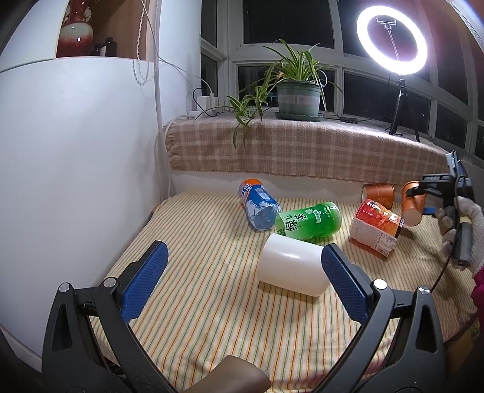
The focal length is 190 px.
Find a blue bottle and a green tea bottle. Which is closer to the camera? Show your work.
Blue bottle: at (257, 204), depth ≈ 34.6 cm
Green tea bottle: at (309, 221), depth ≈ 30.2 cm
Compare the depths: 30.2 < 34.6
Closer to the camera: green tea bottle
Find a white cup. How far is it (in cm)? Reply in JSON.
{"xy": [292, 269], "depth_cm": 20.7}
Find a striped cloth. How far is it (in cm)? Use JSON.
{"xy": [197, 242], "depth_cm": 33.7}
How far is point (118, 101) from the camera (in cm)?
30.0
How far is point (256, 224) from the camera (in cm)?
35.2
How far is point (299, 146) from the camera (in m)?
0.420
